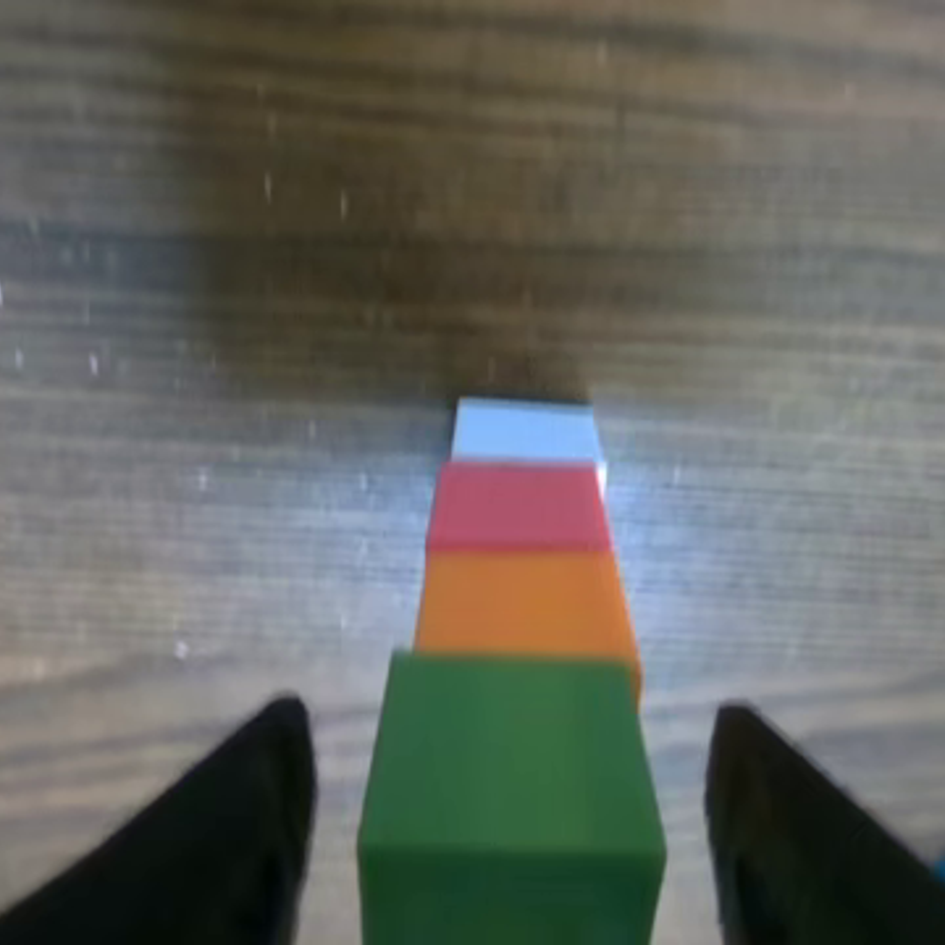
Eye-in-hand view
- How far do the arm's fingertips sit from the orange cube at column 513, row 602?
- It's 17 mm.
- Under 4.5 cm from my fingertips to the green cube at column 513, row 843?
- Yes
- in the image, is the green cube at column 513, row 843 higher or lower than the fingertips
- The green cube at column 513, row 843 is lower in the image.
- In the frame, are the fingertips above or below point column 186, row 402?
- The fingertips appear below point column 186, row 402 in the frame.
